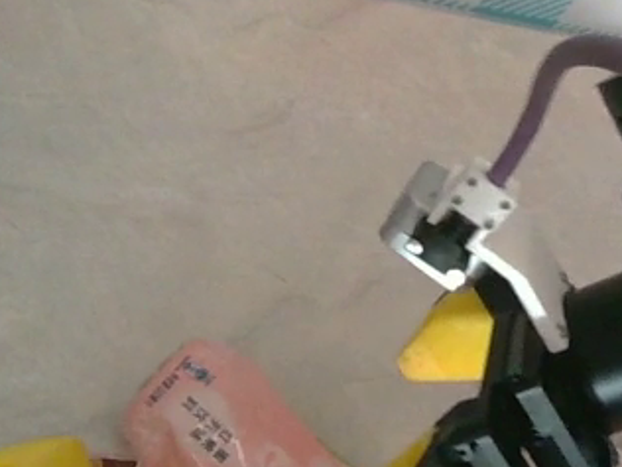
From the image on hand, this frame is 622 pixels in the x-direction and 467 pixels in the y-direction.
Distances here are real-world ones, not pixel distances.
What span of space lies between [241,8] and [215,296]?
9.16 inches

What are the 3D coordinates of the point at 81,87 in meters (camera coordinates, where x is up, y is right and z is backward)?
(0.092, -0.143, -0.495)

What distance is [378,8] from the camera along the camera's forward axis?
62.4 centimetres

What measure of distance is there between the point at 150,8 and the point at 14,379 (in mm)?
271

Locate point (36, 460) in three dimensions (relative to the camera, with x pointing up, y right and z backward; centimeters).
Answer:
(-2.4, -2.9, -8.7)

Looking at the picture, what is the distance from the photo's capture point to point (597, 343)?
271mm

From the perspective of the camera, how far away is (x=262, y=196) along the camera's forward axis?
502 mm

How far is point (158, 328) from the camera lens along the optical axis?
440 mm

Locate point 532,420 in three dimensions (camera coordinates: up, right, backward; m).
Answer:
(-0.064, 0.076, -0.262)

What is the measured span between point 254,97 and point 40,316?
20.7cm

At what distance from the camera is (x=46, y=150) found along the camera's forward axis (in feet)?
1.535

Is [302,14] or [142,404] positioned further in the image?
[302,14]

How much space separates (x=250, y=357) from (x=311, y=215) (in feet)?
0.349

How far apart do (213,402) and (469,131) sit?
0.313m

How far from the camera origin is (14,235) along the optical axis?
438mm

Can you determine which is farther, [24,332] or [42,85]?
[42,85]

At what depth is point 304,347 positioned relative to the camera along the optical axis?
463mm

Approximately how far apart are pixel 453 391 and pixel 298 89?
0.235 metres

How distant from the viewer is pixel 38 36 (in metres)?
0.502

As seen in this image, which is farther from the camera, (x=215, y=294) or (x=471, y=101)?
(x=471, y=101)

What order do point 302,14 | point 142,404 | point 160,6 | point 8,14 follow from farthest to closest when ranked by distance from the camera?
point 302,14 → point 160,6 → point 8,14 → point 142,404

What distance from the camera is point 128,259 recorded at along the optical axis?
1.486 ft

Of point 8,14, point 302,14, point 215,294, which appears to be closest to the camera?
point 215,294
